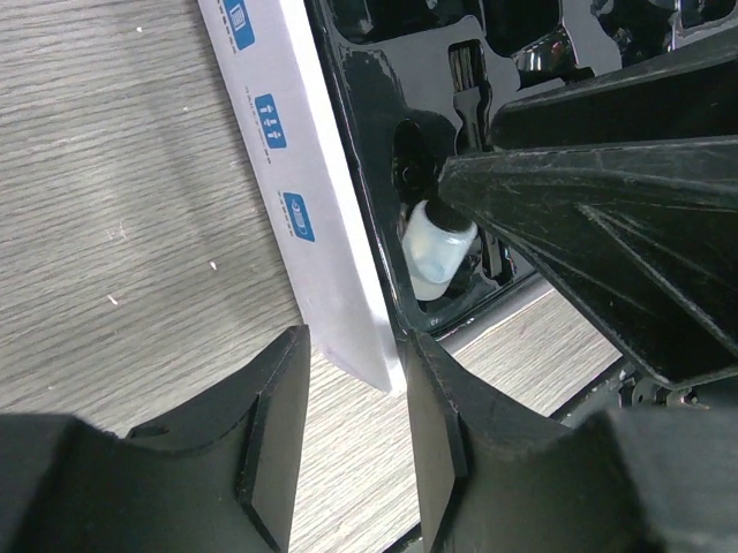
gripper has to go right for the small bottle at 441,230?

yes

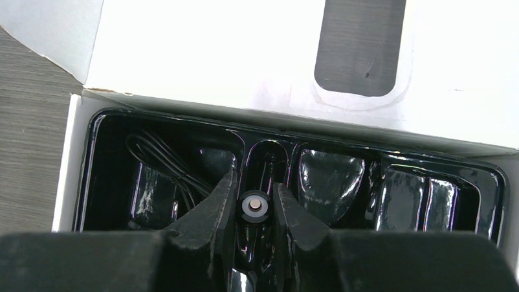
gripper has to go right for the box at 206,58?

no

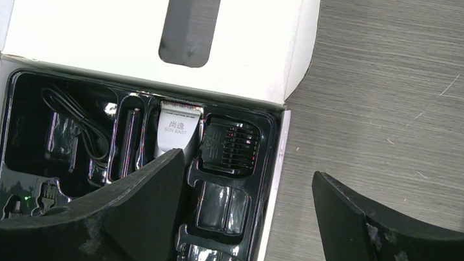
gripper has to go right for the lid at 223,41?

no

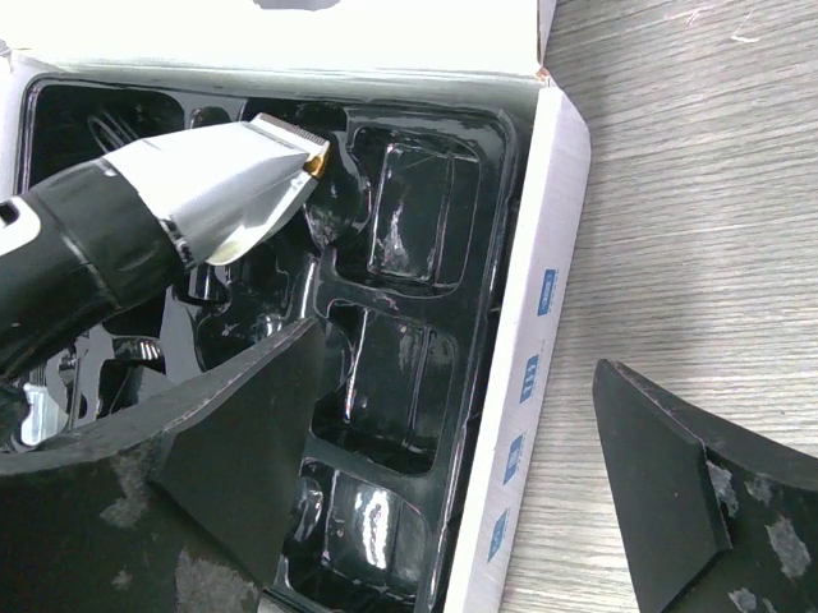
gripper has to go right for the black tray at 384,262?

no

